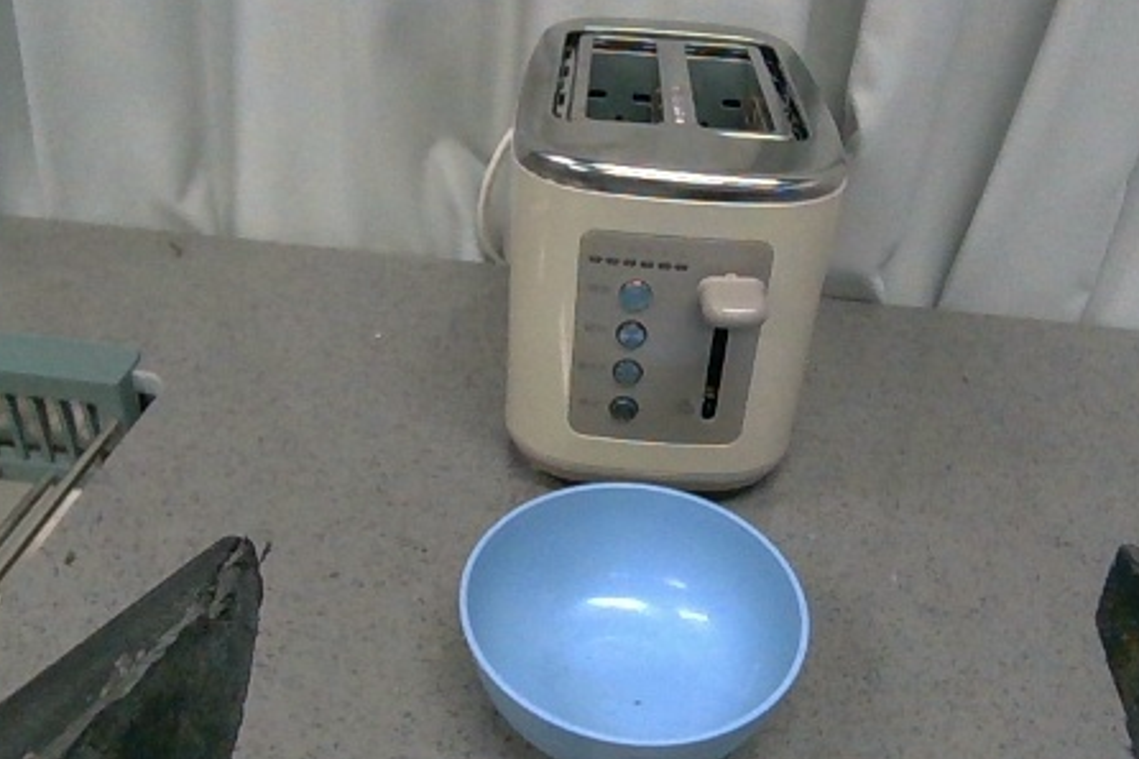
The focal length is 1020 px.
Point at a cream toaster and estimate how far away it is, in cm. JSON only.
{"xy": [680, 162], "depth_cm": 43.5}
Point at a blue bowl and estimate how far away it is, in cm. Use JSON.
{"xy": [634, 617], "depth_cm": 45.2}
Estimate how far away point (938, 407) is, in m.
0.619
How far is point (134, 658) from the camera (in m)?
0.078
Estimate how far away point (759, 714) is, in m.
0.349
